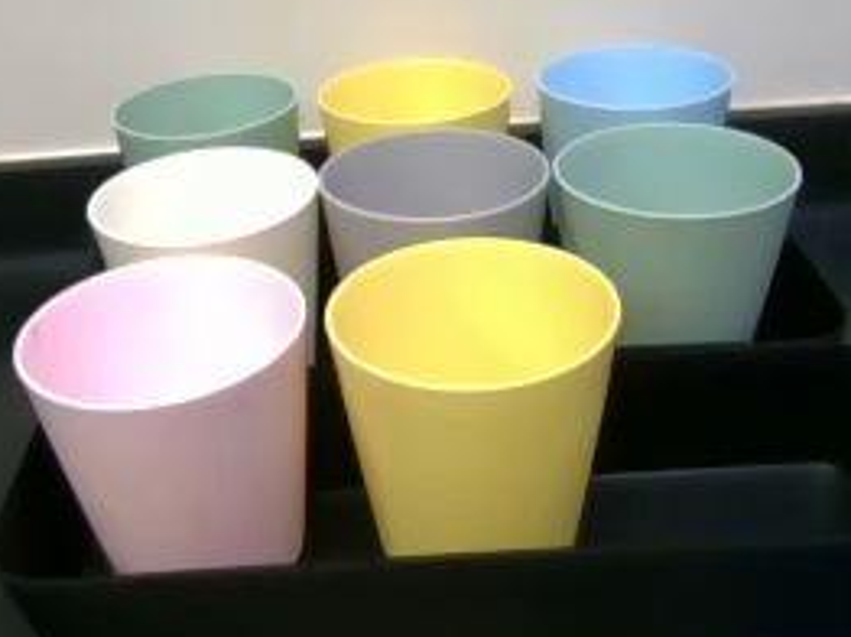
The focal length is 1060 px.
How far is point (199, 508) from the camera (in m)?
0.261
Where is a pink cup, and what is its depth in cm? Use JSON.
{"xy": [167, 411], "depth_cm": 24.2}
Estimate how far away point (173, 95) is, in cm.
42.5
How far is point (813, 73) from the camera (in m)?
0.472
